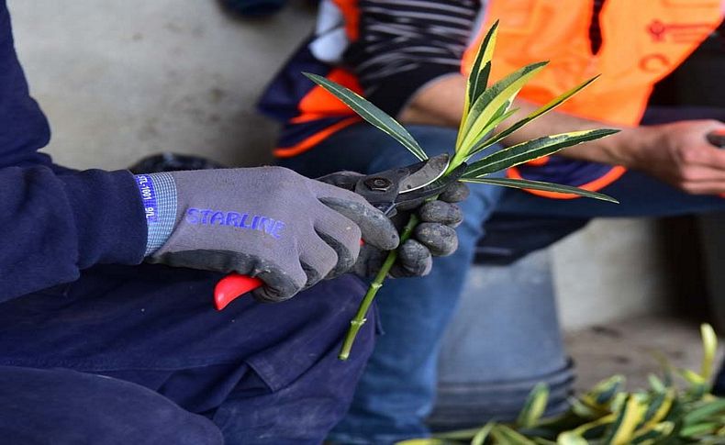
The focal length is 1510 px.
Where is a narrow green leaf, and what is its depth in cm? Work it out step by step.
Location: (531, 150)
Edges: (463, 174), (618, 130)
Size in the image = sqrt((618 - 463)^2 + (174 - 130)^2) = 161 px
Real size ≈ 12.7 cm
Distance from the camera = focal length * real size / size in the image = 1510 * 12.7 / 161 = 119.1 cm
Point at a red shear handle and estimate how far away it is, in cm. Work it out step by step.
Location: (236, 287)
Edges: (214, 296), (361, 239)
Size in the image = sqrt((361 - 214)^2 + (296 - 239)^2) = 158 px
Real size ≈ 11.7 cm
Distance from the camera = focal length * real size / size in the image = 1510 * 11.7 / 158 = 111.8 cm
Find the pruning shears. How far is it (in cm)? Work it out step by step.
Location: (373, 193)
Edges: (214, 292), (463, 163)
Size in the image = sqrt((463 - 214)^2 + (292 - 163)^2) = 280 px
Real size ≈ 22.3 cm
Distance from the camera = focal length * real size / size in the image = 1510 * 22.3 / 280 = 120.3 cm
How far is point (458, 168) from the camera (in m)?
1.226
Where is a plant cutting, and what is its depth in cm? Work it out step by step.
Location: (473, 143)
Edges: (340, 350), (591, 80)
Size in the image = sqrt((591 - 340)^2 + (350 - 80)^2) = 369 px
Real size ≈ 29.6 cm
Distance from the camera = focal length * real size / size in the image = 1510 * 29.6 / 369 = 121.1 cm
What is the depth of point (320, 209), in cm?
115.1
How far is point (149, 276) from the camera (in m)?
1.334
